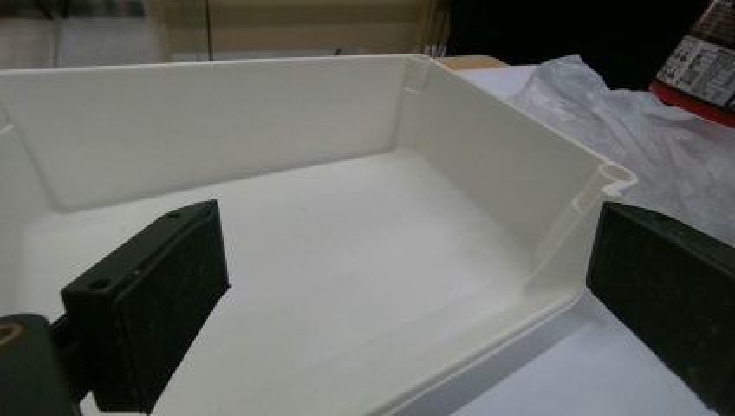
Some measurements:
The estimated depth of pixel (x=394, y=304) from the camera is 211 mm.
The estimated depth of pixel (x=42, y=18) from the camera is 2390 mm.
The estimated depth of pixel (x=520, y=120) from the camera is 243 mm.
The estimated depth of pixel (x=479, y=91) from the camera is 267 mm.
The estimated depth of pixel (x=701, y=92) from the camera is 220 mm.
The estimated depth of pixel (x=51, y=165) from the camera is 213 mm.
